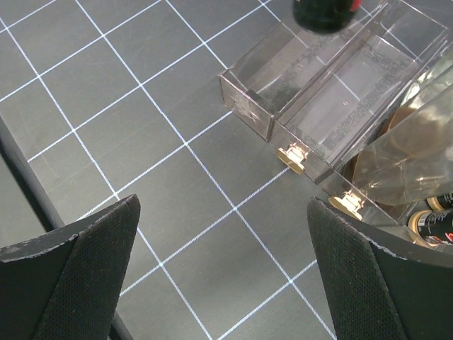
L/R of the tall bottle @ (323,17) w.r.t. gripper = Right
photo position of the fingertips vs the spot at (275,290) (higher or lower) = Higher
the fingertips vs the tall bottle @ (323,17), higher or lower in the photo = Lower
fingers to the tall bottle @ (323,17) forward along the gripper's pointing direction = 18.7 cm
